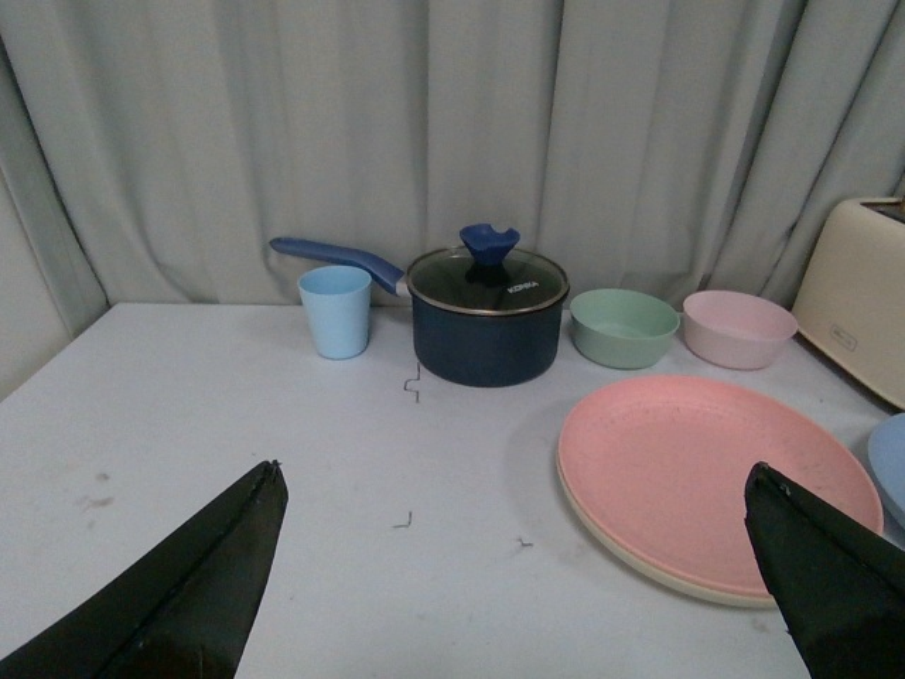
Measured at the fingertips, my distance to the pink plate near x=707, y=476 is 0.416 m.
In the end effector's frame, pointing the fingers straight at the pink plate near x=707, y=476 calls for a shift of 0.200 m right and 0.249 m down.
